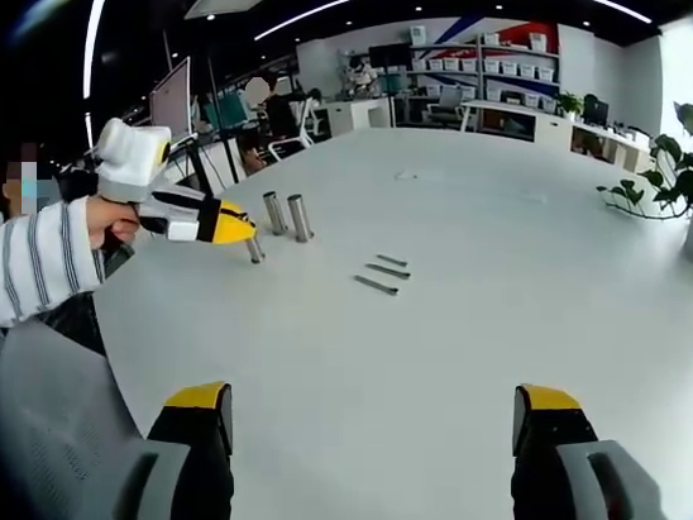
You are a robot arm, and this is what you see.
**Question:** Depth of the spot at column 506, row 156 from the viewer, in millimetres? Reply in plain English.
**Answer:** The spot at column 506, row 156 has a depth from the camera of 594 mm.

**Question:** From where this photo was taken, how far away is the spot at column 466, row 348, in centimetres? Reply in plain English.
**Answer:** In this image, the depth of the spot at column 466, row 348 is roughly 19.6 cm.

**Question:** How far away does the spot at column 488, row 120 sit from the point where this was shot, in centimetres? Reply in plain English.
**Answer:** The depth of the spot at column 488, row 120 is 378.9 cm.

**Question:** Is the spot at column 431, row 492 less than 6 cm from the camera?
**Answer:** No.

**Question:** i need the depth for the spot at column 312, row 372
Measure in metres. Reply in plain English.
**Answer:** The spot at column 312, row 372 has a depth from the camera of 0.203 m.

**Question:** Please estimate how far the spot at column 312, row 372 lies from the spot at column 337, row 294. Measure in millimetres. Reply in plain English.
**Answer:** The estimated distance from the spot at column 337, row 294 to the spot at column 312, row 372 is 93 mm.

